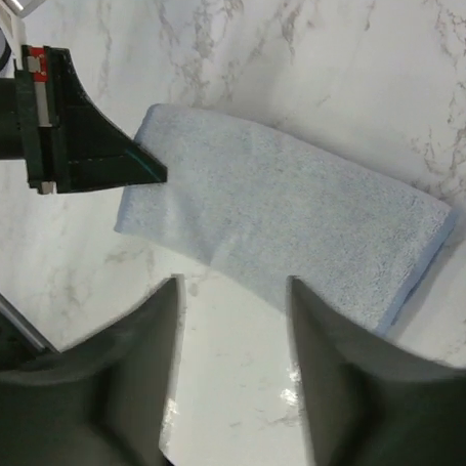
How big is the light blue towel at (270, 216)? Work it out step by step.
Real span ≈ 20.8 cm
Edges: (169, 174), (419, 279)
Span in pixels = √((419 - 169)² + (279 - 174)²) = 271 px
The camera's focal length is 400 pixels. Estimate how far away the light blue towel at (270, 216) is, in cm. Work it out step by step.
Distance = focal length × real span / span in pixels = 400 × 20.8 / 271 = 30.7 cm
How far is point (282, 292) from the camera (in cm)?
32.6
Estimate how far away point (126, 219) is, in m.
0.35
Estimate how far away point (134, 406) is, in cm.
8.5
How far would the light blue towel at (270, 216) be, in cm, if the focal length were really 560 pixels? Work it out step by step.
Distance = focal length × real span / span in pixels = 560 × 20.8 / 271 = 43.0 cm
